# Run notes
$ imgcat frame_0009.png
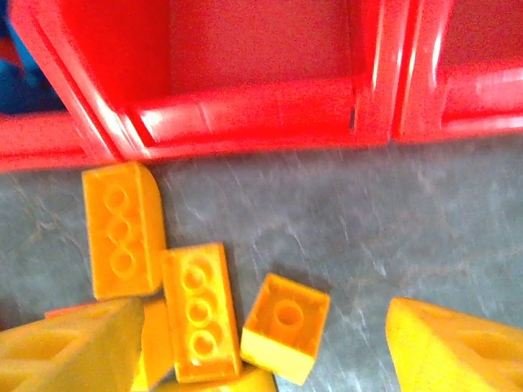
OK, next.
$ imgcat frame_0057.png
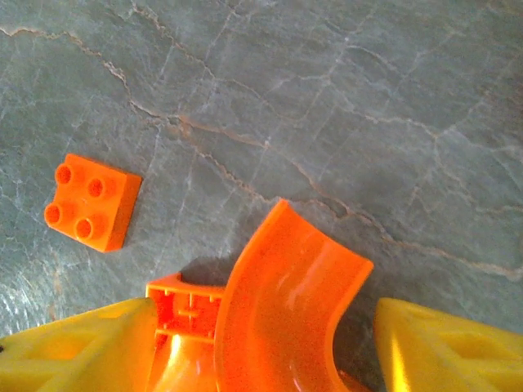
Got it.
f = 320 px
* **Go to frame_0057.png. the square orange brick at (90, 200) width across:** 0.033 m
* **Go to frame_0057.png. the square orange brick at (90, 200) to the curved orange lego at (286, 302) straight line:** 0.086 m
